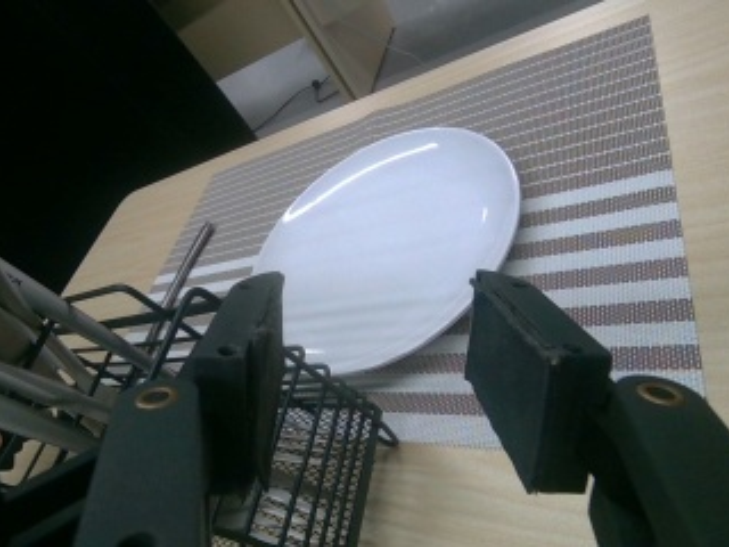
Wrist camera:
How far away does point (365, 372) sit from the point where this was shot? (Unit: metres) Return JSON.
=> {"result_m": 0.287}
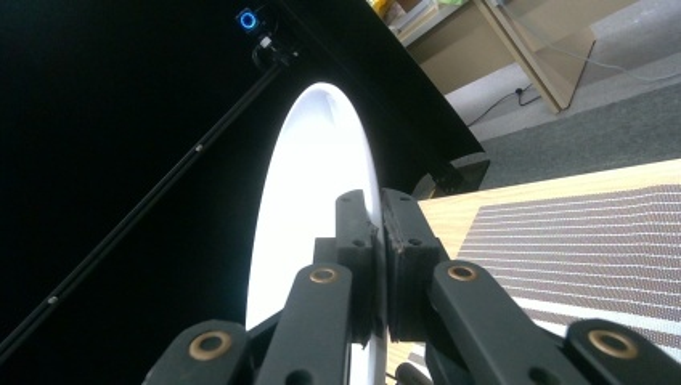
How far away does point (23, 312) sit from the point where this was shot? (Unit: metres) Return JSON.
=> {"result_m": 0.981}
